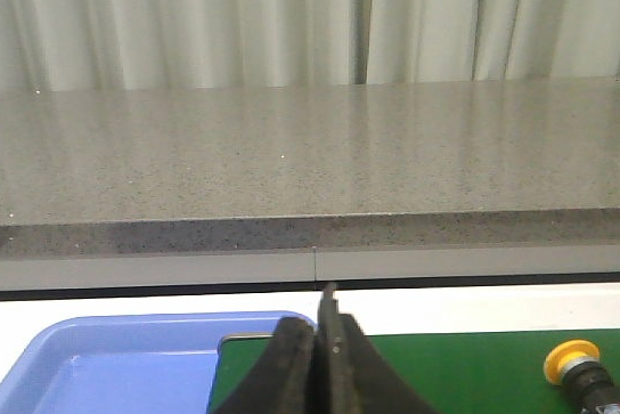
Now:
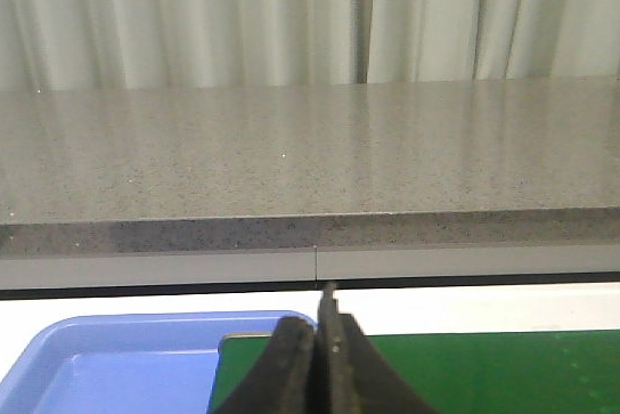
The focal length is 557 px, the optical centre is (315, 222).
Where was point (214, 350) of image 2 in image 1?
[214, 351]
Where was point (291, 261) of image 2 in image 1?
[290, 262]
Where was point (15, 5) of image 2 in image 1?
[14, 6]
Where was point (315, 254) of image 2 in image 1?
[314, 255]
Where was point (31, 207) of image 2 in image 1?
[30, 207]
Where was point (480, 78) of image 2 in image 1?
[479, 79]
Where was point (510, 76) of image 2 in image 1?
[509, 78]
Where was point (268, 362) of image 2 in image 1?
on the gripper
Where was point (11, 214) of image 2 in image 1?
[11, 216]
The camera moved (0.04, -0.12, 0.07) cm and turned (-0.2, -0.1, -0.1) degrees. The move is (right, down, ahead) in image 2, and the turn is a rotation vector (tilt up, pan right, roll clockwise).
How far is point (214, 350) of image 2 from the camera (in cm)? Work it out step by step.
Match in image 1: (214, 351)
Lens distortion: small
Corrected for the turn = (214, 351) rotated by (0.2, 0.1, 0.1) degrees = (215, 349)
Shift in x = 215 - 214 = 1 px, too small to triangulate
Depth: about 53.5 cm
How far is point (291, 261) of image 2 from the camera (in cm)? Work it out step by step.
Match in image 1: (290, 262)
Lens distortion: small
Corrected for the turn = (290, 262) rotated by (0.2, 0.1, 0.1) degrees = (291, 260)
Shift in y = 260 - 261 = -1 px, too small to triangulate
Depth: about 62.1 cm
